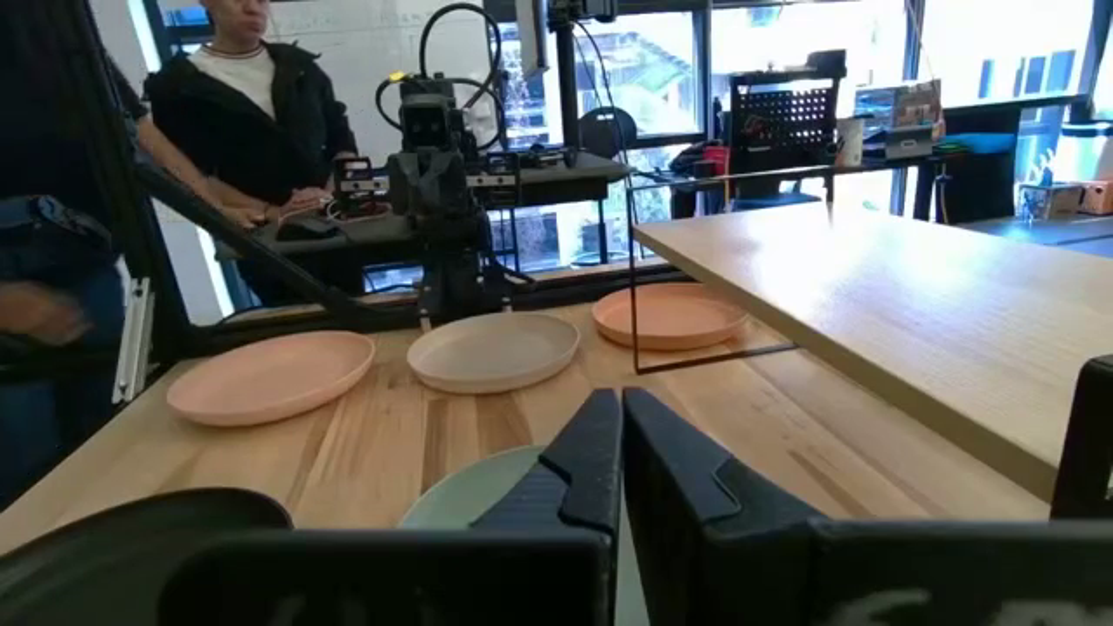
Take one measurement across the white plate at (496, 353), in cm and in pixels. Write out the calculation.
True span ~ 18.1 cm
Edges: (413, 367), (578, 339)
Span in pixels = sqrt((578 - 413)**2 + (367 - 339)**2) = 167 px
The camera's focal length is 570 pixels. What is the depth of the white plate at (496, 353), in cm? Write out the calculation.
Distance = focal length * true span / span in pixels = 570 * 18.1 / 167 = 61.8 cm
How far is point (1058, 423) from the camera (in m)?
0.166
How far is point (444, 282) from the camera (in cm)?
74.3
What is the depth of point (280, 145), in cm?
127.4
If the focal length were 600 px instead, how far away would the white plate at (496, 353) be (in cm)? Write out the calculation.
Distance = focal length * true span / span in pixels = 600 * 18.1 / 167 = 65.0 cm
